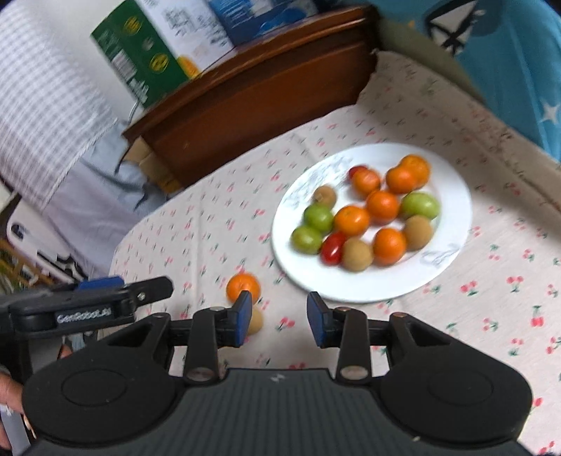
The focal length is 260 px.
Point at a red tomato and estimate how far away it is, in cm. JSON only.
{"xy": [332, 247], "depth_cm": 22.2}
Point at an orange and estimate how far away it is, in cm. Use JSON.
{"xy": [388, 244], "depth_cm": 18.9}
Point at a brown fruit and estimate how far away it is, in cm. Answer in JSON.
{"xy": [417, 230], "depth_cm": 18.6}
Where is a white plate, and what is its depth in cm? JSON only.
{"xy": [377, 284], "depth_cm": 19.2}
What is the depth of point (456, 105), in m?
0.200
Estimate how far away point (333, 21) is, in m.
0.281
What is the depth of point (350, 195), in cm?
27.3
